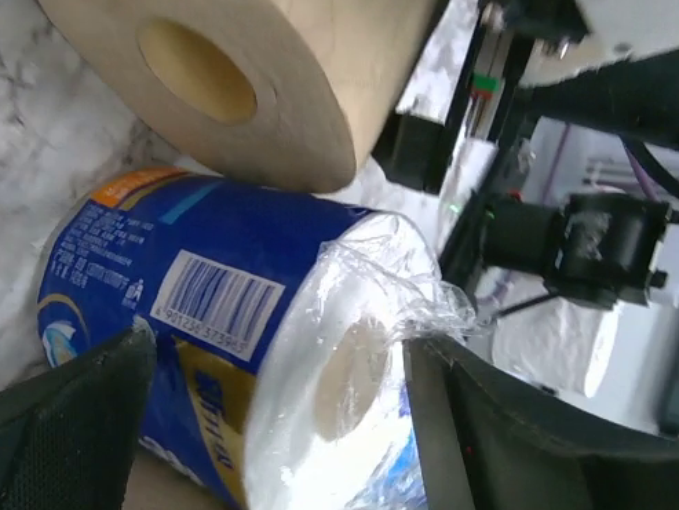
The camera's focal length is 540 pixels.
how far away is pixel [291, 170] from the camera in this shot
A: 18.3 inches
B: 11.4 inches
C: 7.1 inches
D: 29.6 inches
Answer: C: 7.1 inches
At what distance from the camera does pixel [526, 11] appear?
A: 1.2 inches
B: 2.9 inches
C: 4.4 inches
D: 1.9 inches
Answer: C: 4.4 inches
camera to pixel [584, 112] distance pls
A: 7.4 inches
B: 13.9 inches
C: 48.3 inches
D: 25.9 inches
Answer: A: 7.4 inches
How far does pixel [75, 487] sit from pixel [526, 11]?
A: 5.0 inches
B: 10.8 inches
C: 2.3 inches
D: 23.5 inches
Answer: A: 5.0 inches
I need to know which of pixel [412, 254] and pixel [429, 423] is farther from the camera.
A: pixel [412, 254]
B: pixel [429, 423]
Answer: A: pixel [412, 254]
